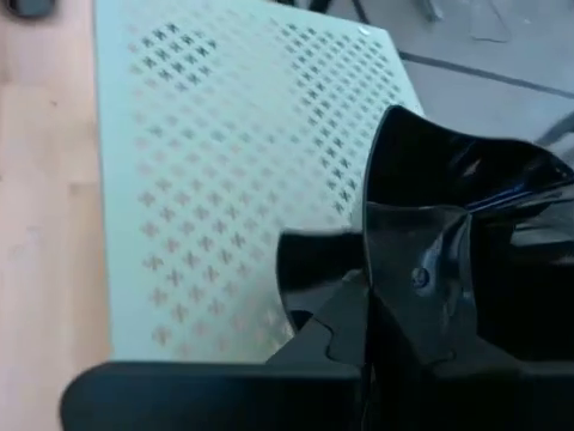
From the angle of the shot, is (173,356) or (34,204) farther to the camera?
(34,204)

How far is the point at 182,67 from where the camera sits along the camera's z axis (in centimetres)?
23.5

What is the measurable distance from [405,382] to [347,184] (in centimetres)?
18.1

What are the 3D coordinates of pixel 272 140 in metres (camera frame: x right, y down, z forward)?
(-0.008, -0.045, 0.235)

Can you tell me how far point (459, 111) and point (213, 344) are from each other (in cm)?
233.4

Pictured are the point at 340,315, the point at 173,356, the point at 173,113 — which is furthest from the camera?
the point at 173,113

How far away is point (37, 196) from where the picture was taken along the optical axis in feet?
1.060

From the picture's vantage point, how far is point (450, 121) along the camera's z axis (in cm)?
207.9

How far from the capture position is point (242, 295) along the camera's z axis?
18.6 cm

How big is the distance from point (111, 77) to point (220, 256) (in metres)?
0.113

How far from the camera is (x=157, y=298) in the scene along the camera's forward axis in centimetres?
17.2

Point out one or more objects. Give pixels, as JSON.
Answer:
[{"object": "plate", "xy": [526, 275]}]

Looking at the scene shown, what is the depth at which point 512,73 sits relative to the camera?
2.638m

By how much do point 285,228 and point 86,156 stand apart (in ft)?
0.752

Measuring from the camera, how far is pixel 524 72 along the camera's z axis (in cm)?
272.6

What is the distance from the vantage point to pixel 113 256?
173 millimetres

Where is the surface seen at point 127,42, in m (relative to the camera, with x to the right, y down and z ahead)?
(-0.090, -0.098, 0.228)

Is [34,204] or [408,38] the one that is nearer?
[34,204]
